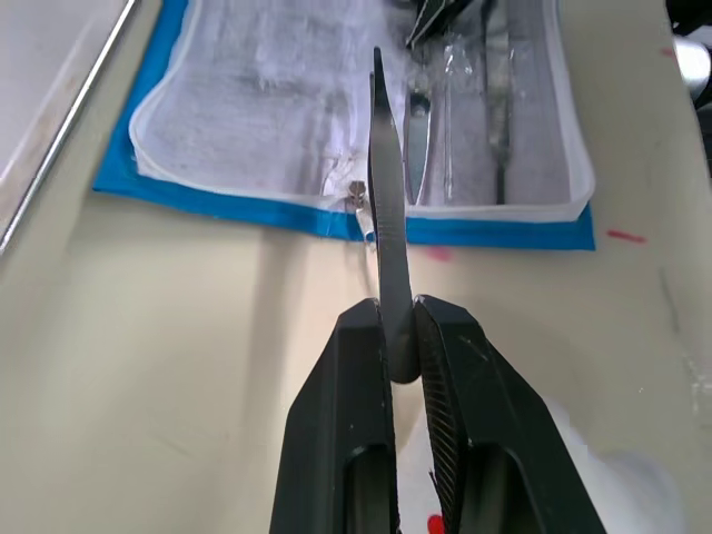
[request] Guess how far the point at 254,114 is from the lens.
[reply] 17.9 cm
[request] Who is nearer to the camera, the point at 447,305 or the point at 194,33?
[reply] the point at 447,305
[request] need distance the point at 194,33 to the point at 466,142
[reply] 12.8 cm
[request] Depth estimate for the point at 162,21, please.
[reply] 19.0 cm
